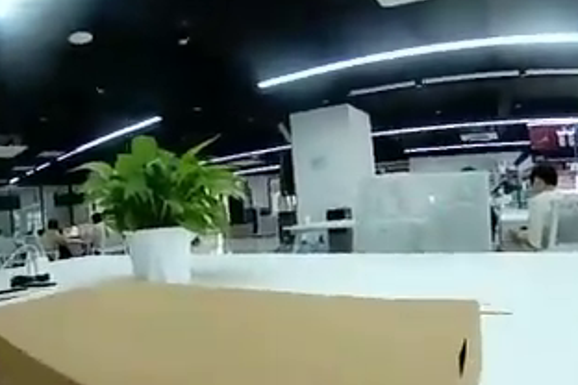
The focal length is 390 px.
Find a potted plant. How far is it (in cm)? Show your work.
Position in the image: (162, 197)
Edges: (121, 232), (225, 168)
Span in pixels = sqrt((225 - 121)^2 + (232 - 168)^2) = 122 px
Real span: about 27.4 cm
Depth = focal length * real span / span in pixels = 390 * 27.4 / 122 = 87.6 cm
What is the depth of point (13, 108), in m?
3.850
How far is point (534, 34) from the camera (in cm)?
258.6
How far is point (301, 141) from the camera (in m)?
5.315
